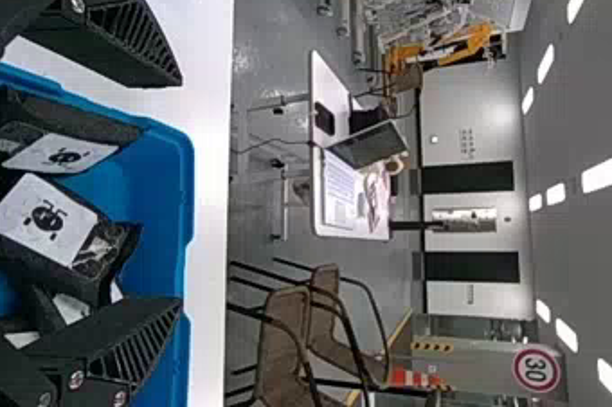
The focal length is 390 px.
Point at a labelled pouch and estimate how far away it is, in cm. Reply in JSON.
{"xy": [65, 249], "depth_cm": 32.2}
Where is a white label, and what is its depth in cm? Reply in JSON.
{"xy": [45, 222], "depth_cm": 31.5}
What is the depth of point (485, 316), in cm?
842.0
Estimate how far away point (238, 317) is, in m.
2.07
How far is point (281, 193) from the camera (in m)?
2.50
